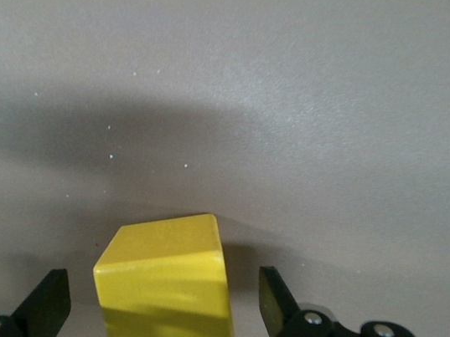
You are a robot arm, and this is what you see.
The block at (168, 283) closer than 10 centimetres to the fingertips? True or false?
true
